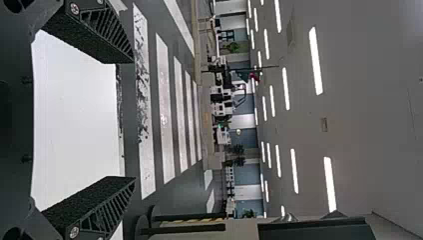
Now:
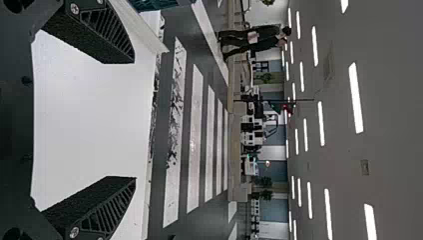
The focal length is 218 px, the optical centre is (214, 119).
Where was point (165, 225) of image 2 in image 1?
[143, 197]
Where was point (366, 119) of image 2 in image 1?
[325, 81]
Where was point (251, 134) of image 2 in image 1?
[221, 104]
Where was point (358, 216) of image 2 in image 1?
[319, 169]
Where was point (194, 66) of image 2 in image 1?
[156, 36]
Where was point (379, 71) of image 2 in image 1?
[336, 34]
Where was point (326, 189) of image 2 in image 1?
[292, 149]
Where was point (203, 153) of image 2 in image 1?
[174, 126]
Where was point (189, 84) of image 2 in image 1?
[153, 56]
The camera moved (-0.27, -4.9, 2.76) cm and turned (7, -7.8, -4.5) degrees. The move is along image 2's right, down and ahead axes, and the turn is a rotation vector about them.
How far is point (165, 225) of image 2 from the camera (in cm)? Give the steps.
Match in image 1: (143, 197)
Lens distortion: small
Without the rotation = (143, 197) rotated by (-7, 7.8, 4.5) degrees = (165, 220)
Shift in y = 220 - 225 = -5 px, too small to triangulate
Depth ≈ 234.5 cm
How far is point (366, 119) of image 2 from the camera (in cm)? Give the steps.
Match in image 1: (325, 81)
Lens distortion: small
Without the rotation = (325, 81) rotated by (-7, 7.8, 4.5) degrees = (366, 117)
Shift in y = 117 - 119 = -2 px, too small to triangulate
Depth ≈ 350.4 cm
